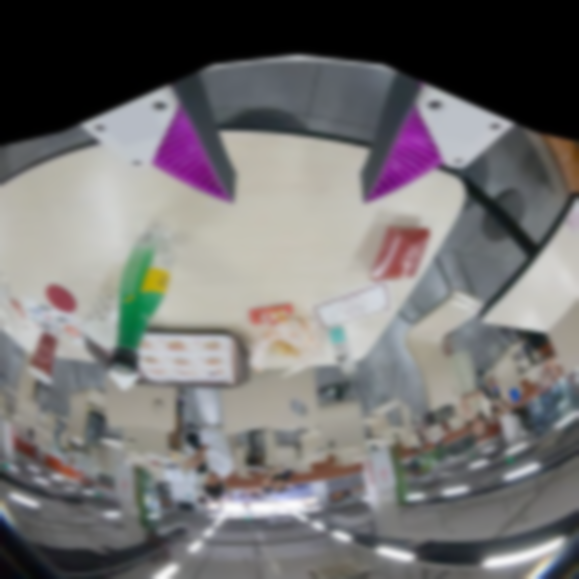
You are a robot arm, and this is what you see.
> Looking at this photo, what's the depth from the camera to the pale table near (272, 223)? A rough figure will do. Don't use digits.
Three hundred ninety-one millimetres
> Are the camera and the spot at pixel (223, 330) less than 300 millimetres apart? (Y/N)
N
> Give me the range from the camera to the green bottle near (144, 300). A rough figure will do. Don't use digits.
Two hundred seventy-six millimetres
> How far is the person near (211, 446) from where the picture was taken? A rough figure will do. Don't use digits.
Two thousand ninety-six millimetres
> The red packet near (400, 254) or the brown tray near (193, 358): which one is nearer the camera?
The red packet
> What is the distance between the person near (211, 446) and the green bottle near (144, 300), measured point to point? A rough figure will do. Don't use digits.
Two thousand three hundred ninety-two millimetres
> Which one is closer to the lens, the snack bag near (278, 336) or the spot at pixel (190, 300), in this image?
The spot at pixel (190, 300)
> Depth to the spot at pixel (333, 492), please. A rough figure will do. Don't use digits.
Five thousand five hundred eighteen millimetres
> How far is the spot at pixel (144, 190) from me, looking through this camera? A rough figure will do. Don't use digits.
Three hundred twelve millimetres
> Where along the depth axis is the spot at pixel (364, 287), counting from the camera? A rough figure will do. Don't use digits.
Five hundred twenty-nine millimetres
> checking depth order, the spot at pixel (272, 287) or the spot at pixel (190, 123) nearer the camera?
The spot at pixel (190, 123)
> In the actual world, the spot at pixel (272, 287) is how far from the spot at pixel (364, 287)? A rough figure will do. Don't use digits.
One hundred eighty-six millimetres
